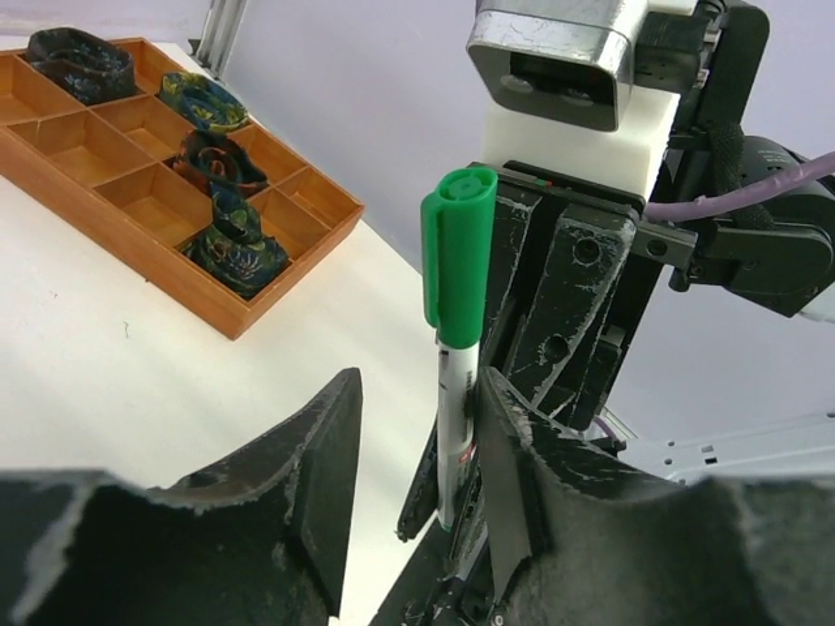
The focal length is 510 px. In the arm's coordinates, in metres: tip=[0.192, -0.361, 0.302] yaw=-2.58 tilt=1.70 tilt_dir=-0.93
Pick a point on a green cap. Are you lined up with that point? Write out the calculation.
Green cap: at (457, 214)
Spot straight below the gripper: below the image
Error right in the image ~ -0.024 m
Error up in the image ~ -0.010 m (as if seen from straight overhead; perspective puts the point's pixel above the landing spot)
Image right, in the arm's axes = (cos(yaw), sin(yaw)) = (cos(-2.58), sin(-2.58)) = (-0.846, -0.533)
Image up, in the arm's axes = (-sin(yaw), cos(yaw)) = (0.533, -0.846)
Move = error right * image right + error up * image up = -0.024 * (-0.846, -0.533) + (-0.010) * (0.533, -0.846) = (0.015, 0.021) m
New position = tip + move = (0.192, -0.361) + (0.015, 0.021) = (0.207, -0.340) m
Length of the move = sqrt(0.015**2 + 0.021**2) = 0.026 m
Lined up (within 0.02 m)? 0.026 >= 0.02, so no
